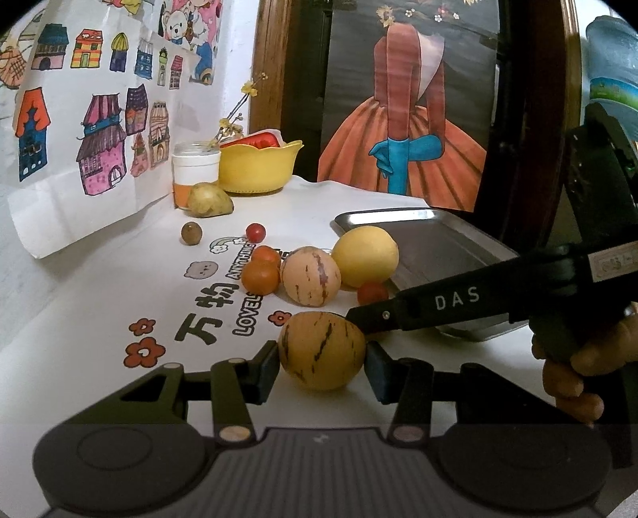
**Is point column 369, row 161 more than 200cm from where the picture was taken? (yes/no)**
No

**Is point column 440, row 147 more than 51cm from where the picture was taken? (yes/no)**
Yes

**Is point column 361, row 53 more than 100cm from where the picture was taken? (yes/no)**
No

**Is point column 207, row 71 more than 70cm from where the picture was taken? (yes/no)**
No

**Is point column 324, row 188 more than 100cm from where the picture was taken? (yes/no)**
No

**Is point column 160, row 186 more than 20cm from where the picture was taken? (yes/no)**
Yes

